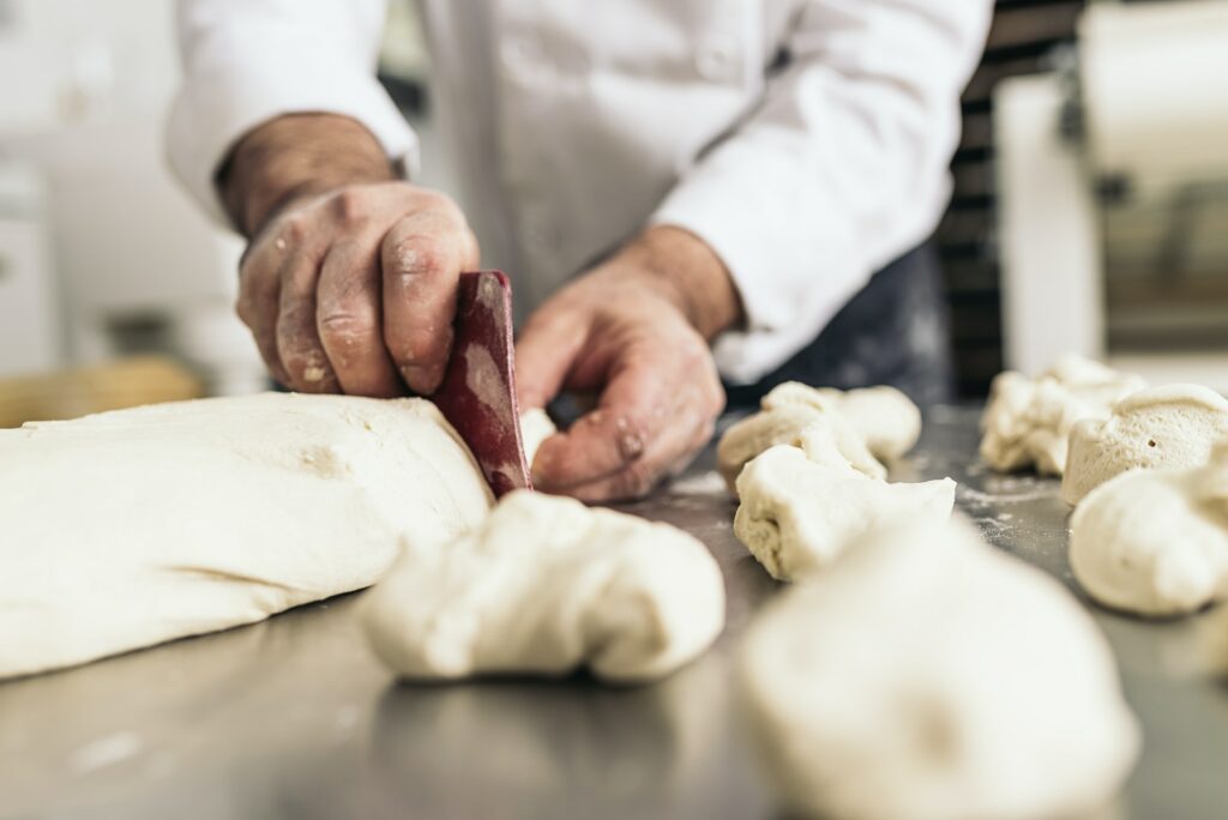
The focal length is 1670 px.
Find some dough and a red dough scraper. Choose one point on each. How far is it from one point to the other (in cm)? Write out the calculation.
Dough: pixel (548, 597), depth ~ 52.5 cm
Red dough scraper: pixel (485, 380), depth ~ 68.5 cm
Difference in the image plane ~ 7.8 cm
Depth difference = 68.5 - 52.5 = 16.0 cm
Straight-line distance = sqrt(difference in the image plane**2 + depth difference**2) = sqrt(7.8**2 + 16.0**2) = 17.8 cm
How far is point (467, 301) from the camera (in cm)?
68.9
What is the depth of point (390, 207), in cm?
73.4
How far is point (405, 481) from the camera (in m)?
0.663
